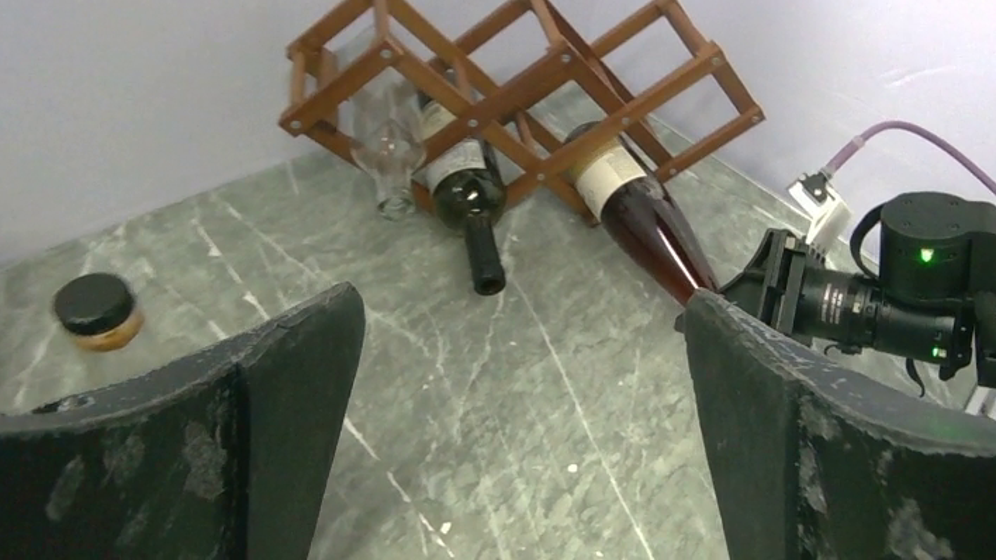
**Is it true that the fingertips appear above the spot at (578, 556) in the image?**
Yes.

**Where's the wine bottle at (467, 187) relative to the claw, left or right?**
Pretty sure it's left.

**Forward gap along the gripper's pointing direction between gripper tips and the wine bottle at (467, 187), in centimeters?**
31.4 cm.

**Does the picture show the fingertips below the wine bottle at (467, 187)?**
Yes.

